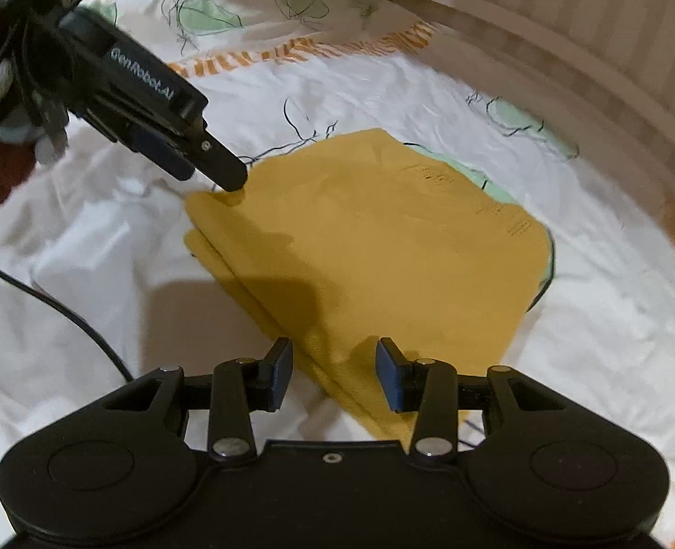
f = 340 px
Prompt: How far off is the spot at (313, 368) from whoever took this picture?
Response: 15.7 cm.

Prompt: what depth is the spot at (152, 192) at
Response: 21.1 cm.

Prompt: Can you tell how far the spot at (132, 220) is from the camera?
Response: 19.0 cm.

